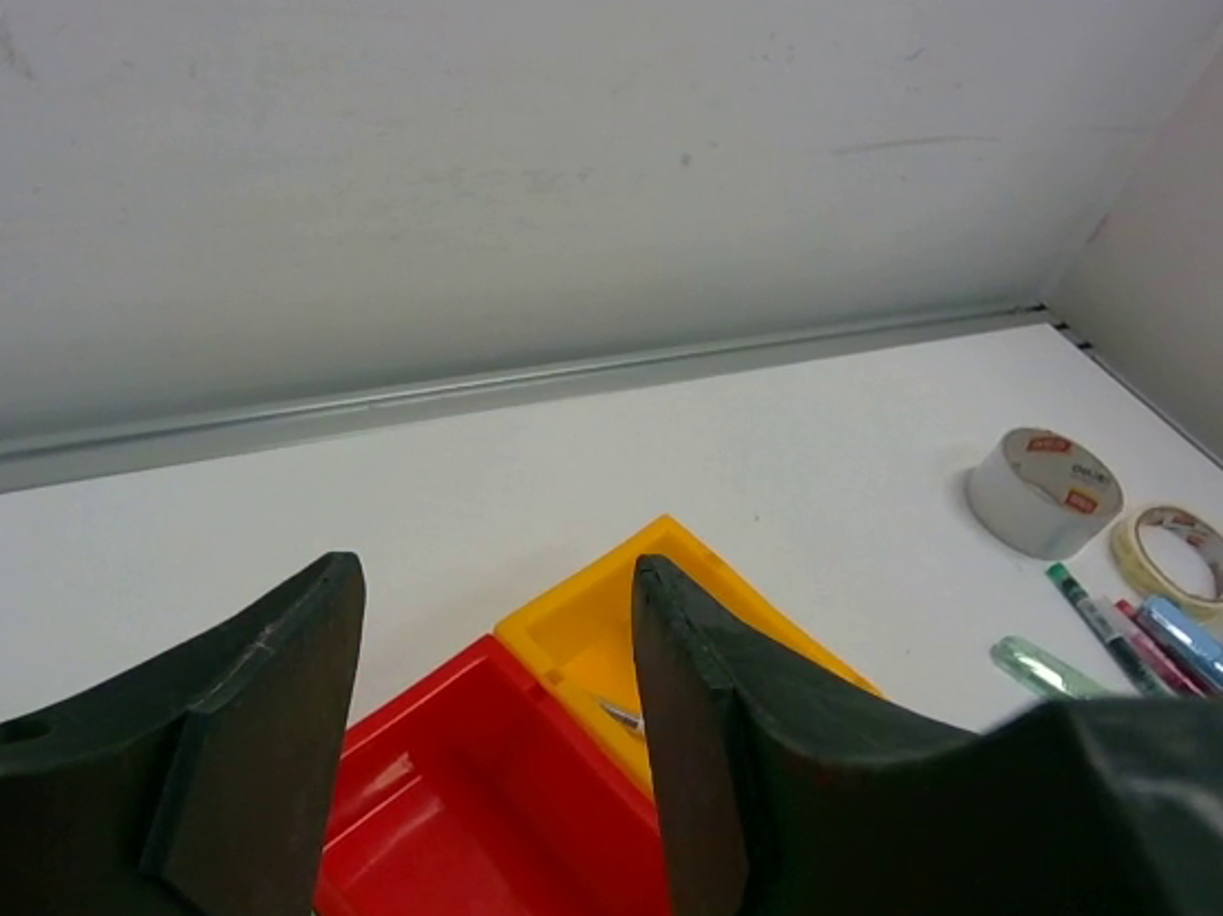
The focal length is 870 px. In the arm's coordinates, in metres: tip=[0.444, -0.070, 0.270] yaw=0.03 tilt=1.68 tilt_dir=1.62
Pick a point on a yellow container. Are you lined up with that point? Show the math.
Yellow container: pixel (572, 636)
Where the gripper would land if lowered vertically: below the image
Error right in the image ≈ 0.069 m
Error up in the image ≈ 0.154 m
Image right, in the arm's axes = (cos(yaw), sin(yaw)) = (cos(0.03), sin(0.03)) = (1.000, 0.030)
Image up, in the arm's axes = (-sin(yaw), cos(yaw)) = (-0.030, 1.000)
Move = error right × image right + error up × image up = 0.069 × (1.000, 0.030) + 0.154 × (-0.030, 1.000) = (0.064, 0.156) m
Target = tip + move = (0.444, -0.070) + (0.064, 0.156) = (0.508, 0.086) m
Length of the move = √(0.064² + 0.156²) = 0.169 m
Lined up (within 0.02 m)? 0.169 ≥ 0.02, so no
